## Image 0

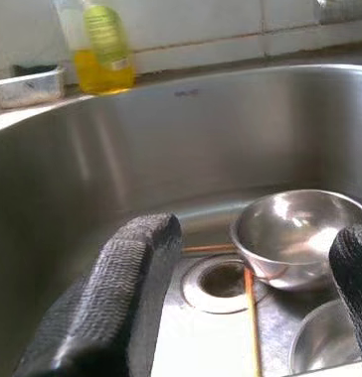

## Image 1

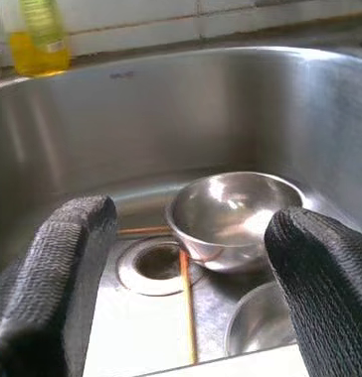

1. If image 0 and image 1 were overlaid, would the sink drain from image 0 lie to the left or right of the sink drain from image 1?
Right
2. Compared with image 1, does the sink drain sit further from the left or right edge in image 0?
Left
